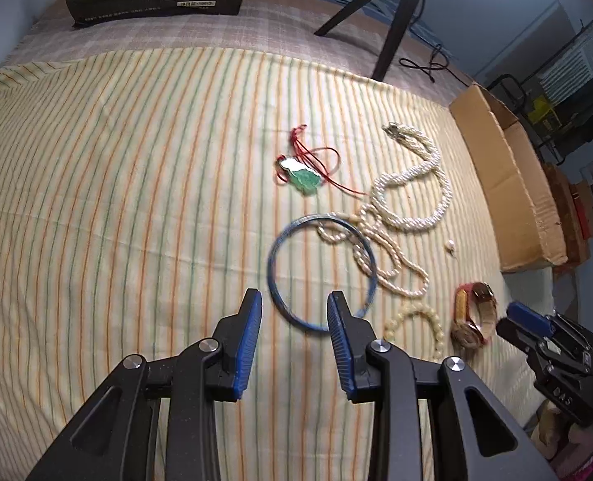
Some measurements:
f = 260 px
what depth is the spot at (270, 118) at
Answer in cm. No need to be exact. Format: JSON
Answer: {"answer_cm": 18}
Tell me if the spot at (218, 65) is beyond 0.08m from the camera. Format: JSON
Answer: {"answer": true}
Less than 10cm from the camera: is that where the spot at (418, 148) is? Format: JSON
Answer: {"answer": false}
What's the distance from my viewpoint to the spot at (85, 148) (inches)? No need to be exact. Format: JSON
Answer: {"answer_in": 5}
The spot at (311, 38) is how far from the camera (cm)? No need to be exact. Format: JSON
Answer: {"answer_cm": 24}
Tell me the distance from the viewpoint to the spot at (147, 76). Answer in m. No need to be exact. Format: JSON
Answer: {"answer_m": 0.15}
